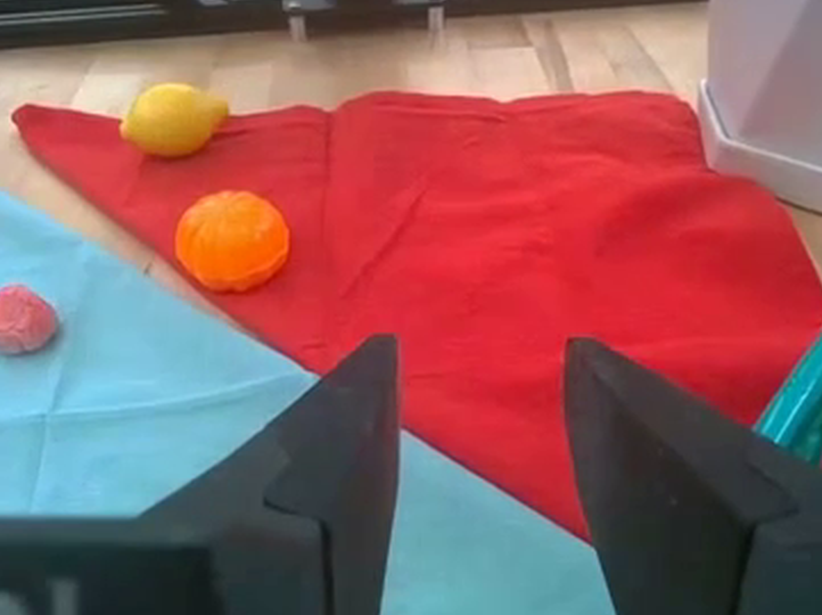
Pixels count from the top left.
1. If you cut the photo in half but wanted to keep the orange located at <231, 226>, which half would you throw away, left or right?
Right.
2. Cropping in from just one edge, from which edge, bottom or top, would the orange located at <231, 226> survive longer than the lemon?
Top.
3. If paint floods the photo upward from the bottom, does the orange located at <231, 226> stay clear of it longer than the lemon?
No.
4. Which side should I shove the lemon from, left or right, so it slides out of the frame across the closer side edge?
Right.
